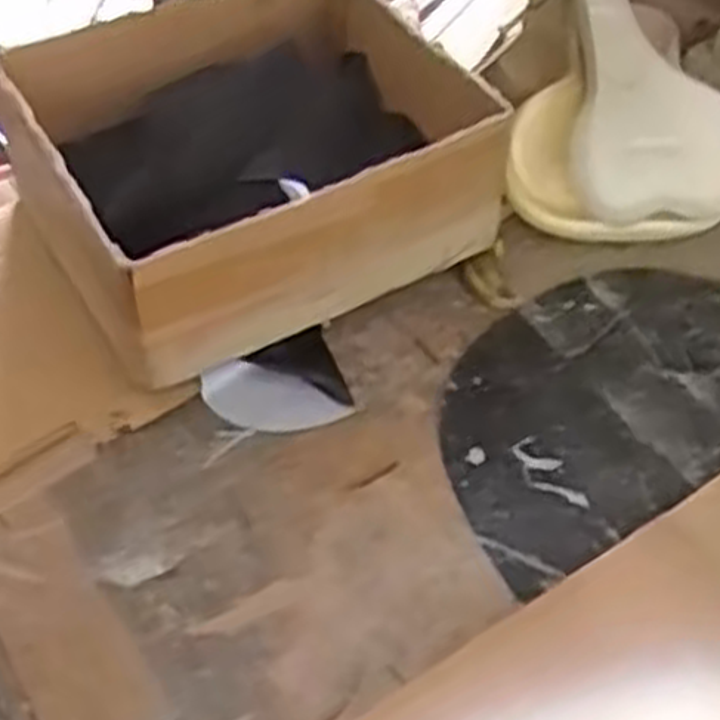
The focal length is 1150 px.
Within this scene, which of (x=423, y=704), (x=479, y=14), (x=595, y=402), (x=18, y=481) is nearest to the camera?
(x=423, y=704)

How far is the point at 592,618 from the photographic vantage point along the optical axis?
0.78 m

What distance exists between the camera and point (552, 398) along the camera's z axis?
906mm

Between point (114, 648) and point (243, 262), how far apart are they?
0.27m

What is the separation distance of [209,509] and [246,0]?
0.44 metres

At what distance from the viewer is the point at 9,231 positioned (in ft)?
3.14

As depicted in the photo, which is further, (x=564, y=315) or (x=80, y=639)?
(x=564, y=315)

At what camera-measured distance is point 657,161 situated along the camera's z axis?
3.238ft

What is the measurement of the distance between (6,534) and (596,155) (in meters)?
0.57

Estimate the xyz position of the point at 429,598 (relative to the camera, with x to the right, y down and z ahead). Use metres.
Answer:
(0.046, 0.161, 0.791)

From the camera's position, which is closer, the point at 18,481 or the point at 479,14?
the point at 18,481

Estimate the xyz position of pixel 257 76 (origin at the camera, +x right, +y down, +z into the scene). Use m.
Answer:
(-0.092, -0.257, 1.026)

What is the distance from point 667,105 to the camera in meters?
1.00

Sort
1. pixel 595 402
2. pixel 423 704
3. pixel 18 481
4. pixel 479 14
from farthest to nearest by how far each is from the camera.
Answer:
pixel 479 14 → pixel 595 402 → pixel 18 481 → pixel 423 704

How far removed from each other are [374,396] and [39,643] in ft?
0.99

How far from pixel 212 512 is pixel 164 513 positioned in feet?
0.11

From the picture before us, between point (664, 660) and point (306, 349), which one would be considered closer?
point (664, 660)

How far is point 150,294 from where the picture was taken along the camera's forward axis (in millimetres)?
769

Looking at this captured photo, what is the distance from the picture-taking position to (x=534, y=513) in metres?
0.84

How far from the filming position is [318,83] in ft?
3.44

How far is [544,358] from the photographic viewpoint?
93.0 centimetres

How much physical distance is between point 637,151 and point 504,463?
31.4cm

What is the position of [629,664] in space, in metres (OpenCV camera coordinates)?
(0.173, 0.196, 0.764)
